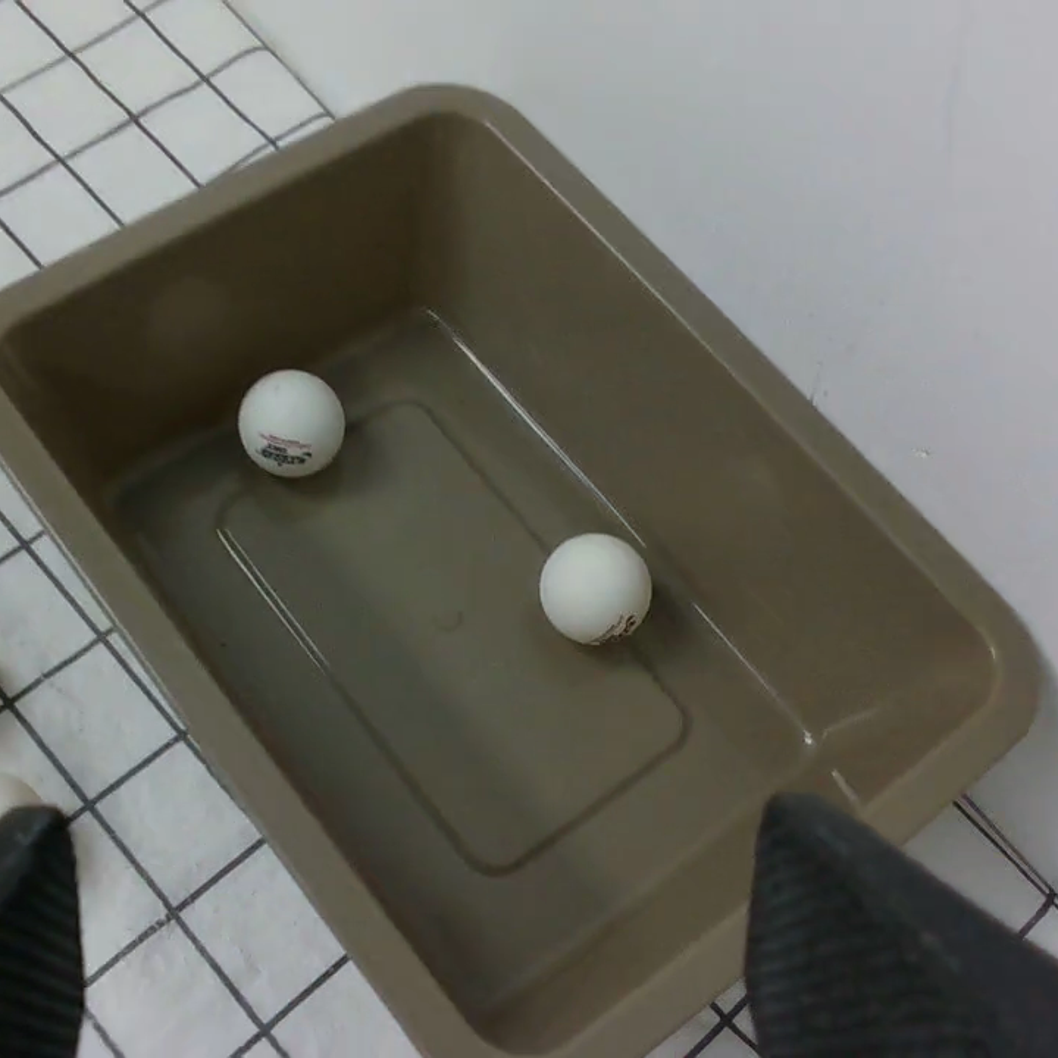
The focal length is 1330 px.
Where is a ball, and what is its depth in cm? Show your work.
Pixel: (291, 420)
Edge pixels: (238, 423), (344, 423)
Size in pixels = 344 - 238 = 106 px
Real size ≈ 4.0 cm
Depth = focal length × real size / size in pixels = 1330 × 4.0 / 106 = 50.2 cm
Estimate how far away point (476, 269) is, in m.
0.532
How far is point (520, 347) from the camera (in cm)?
53.3
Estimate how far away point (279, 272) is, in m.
0.501
